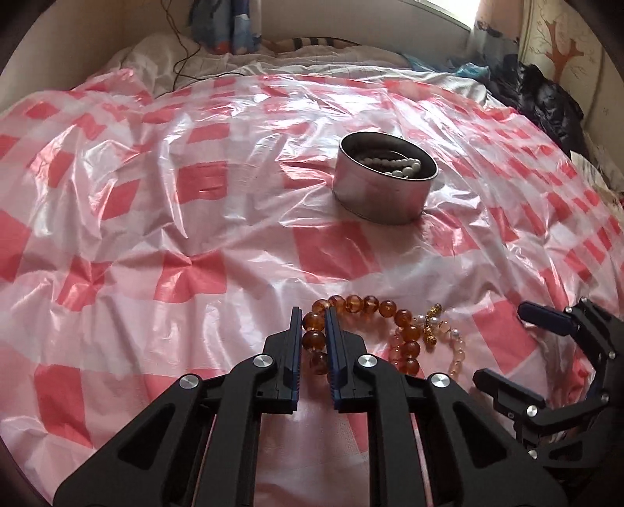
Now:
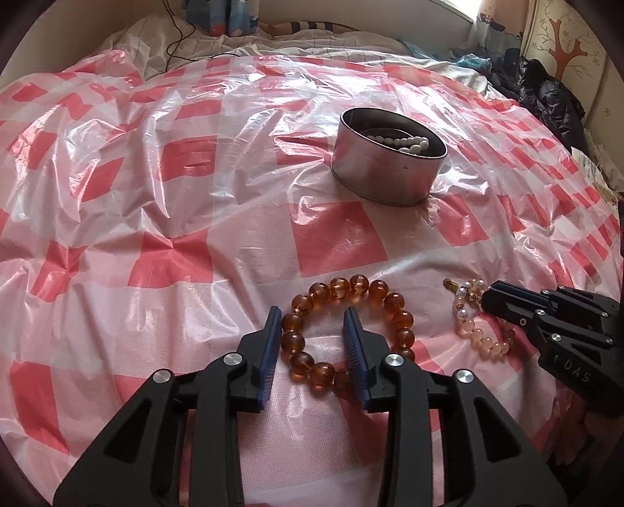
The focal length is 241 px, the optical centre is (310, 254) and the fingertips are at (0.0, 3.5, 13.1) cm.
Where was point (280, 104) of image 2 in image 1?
[285, 127]
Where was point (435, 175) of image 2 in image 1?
[427, 194]
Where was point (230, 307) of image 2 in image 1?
[245, 319]
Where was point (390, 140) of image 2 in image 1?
[387, 162]
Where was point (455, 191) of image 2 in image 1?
[448, 207]
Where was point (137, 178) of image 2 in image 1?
[155, 199]
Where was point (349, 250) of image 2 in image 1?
[349, 267]
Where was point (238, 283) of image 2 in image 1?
[252, 298]
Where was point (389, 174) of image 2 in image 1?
[383, 197]
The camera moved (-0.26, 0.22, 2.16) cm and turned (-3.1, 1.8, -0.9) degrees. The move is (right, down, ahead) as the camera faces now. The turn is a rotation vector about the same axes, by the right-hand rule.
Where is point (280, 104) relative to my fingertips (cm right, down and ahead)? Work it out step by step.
Match in image 1: (285, 127)
Lens distortion: too large to triangulate
Depth ~ 26.5 cm
Right of the camera ~ -3.8 cm
Down from the camera ~ -19.3 cm
From the fingertips = (right, down, depth) - fingertips = (-3.8, -19.3, 26.5) - (0.0, 3.5, 13.1) = (-3.8, -22.8, 13.4) cm
If I closed now, would that point be between the fingertips? no
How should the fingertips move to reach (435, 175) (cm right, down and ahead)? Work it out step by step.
Match in image 1: (427, 194)
Lens distortion: too large to triangulate
Depth ~ 17.1 cm
Right of the camera ~ 10.3 cm
Down from the camera ~ -6.5 cm
From the fingertips = (right, down, depth) - fingertips = (10.3, -6.5, 17.1) - (0.0, 3.5, 13.1) = (10.3, -10.0, 4.0) cm
If I closed now, would that point be between the fingertips? no
